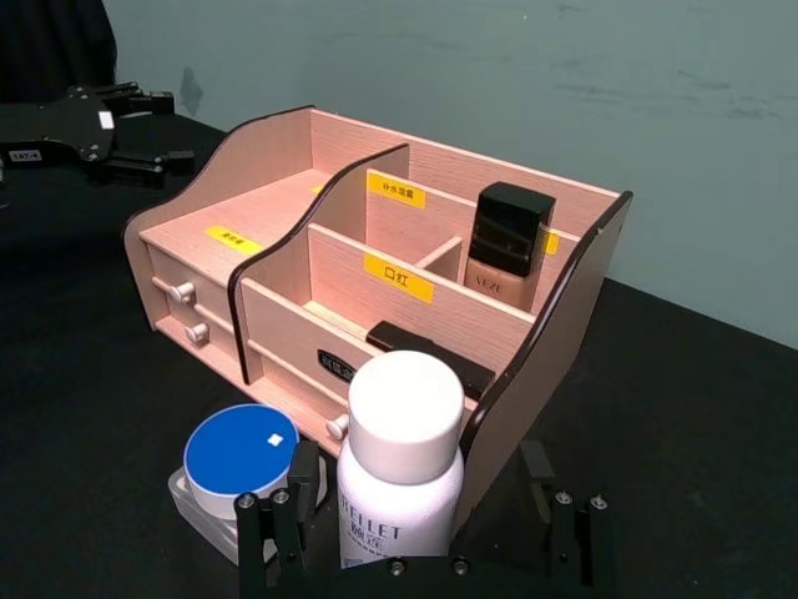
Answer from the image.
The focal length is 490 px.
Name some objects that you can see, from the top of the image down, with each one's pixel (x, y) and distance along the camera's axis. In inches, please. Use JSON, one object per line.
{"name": "wooden desktop organizer", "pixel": [307, 230], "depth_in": 12.6}
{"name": "blue lid jar", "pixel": [243, 448], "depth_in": 9.2}
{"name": "white bottle", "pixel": [400, 476], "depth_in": 5.9}
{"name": "clear plastic box", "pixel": [221, 533], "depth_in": 8.9}

